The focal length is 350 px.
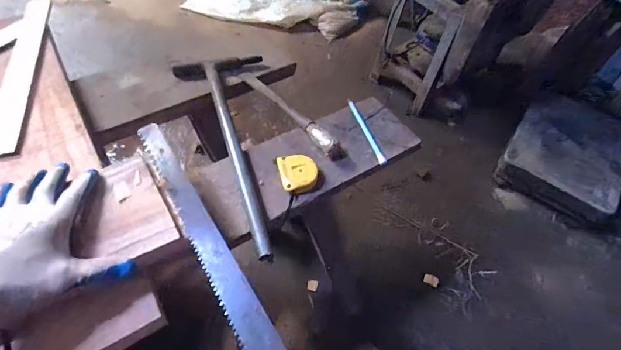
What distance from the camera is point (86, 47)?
1593 mm

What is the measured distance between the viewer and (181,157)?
0.59m

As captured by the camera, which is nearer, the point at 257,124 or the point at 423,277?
the point at 423,277

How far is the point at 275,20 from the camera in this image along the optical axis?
150.0cm

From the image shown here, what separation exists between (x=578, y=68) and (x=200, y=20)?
59.86 inches

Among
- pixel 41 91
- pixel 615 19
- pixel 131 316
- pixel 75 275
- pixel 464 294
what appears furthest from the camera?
pixel 615 19

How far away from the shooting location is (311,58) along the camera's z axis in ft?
5.08

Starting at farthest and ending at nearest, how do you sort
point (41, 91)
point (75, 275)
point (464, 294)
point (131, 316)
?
point (464, 294), point (41, 91), point (131, 316), point (75, 275)

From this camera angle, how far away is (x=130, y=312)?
38.1 cm

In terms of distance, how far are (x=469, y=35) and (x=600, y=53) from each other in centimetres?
59.4

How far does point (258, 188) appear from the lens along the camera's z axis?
51.5 centimetres

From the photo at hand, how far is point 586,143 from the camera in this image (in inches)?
44.97

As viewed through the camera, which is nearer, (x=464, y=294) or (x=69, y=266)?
(x=69, y=266)

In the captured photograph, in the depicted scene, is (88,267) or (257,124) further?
(257,124)

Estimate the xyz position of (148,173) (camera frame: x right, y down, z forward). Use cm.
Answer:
(-20.6, -0.2, 44.8)

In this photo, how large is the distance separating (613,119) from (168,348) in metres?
1.51

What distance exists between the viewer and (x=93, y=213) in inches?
15.93

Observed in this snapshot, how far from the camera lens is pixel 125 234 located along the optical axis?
39.8 centimetres

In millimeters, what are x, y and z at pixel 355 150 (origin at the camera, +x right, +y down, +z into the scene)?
(72, -39, 569)

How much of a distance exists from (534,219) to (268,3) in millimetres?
1308

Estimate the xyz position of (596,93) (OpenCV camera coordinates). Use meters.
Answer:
(0.992, -0.283, 1.227)

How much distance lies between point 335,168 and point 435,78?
29.96 inches

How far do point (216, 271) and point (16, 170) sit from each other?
32.6 centimetres
